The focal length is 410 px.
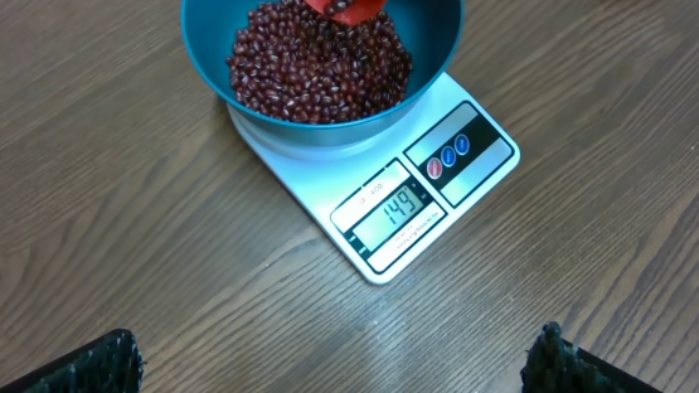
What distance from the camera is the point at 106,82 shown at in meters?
0.34

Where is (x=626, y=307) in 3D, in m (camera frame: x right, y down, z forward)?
(0.196, 0.079, 0.289)

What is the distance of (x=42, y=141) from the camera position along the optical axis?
1.073ft

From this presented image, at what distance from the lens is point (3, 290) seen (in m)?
0.29

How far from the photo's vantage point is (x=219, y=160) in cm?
32.2

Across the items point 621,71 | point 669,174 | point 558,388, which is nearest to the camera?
point 558,388

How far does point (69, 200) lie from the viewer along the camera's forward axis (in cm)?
31.1

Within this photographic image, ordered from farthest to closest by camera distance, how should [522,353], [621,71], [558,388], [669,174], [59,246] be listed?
[621,71]
[669,174]
[59,246]
[522,353]
[558,388]

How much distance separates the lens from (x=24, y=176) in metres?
0.32

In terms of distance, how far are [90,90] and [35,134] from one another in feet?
0.18

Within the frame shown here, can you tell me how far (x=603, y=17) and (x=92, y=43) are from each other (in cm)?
45.3

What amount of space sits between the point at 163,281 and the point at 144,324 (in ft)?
0.10

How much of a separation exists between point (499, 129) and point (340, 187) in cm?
12.9

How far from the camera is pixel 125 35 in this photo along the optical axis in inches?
14.19

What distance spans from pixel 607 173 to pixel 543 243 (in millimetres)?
81

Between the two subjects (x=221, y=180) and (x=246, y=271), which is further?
(x=221, y=180)

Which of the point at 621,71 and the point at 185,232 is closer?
the point at 185,232

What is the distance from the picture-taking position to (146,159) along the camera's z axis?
0.32 m

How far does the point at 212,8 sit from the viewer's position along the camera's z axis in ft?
0.87

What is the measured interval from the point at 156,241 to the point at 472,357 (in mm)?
242

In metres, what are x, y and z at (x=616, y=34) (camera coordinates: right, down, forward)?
(0.233, -0.141, 0.364)

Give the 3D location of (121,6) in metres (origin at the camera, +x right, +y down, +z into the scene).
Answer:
(-0.208, -0.173, 0.370)

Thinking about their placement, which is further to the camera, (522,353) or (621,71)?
(621,71)
